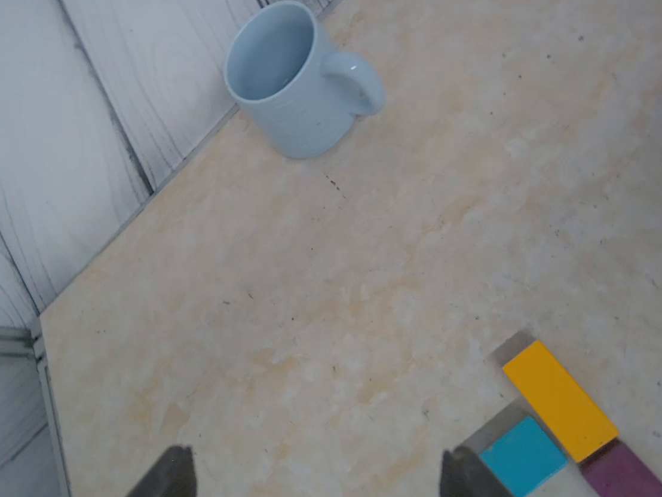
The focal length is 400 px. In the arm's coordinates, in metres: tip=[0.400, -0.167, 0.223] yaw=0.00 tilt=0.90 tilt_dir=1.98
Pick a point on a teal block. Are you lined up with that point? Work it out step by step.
Teal block: pixel (521, 457)
Where the gripper would land if lowered vertically: (445, 403)
Gap right in the image ≈ 0.043 m
Gap up in the image ≈ -0.026 m
Image right, in the arm's axes = (cos(yaw), sin(yaw)) = (cos(0.00), sin(0.00)) = (1.000, 0.000)
Image up, in the arm's axes = (-sin(yaw), cos(yaw)) = (0.000, 1.000)
Move = gap right * image right + gap up * image up = 0.043 * (1.000, 0.000) + (-0.026) * (0.000, 1.000) = (0.043, -0.026) m
Target = tip + move = (0.400, -0.167) + (0.043, -0.026) = (0.443, -0.193) m
Distance to move = sqrt(0.043^2 + (-0.026)^2) = 0.050 m
Lined up (within 0.02 m)? 0.050 >= 0.02, so no
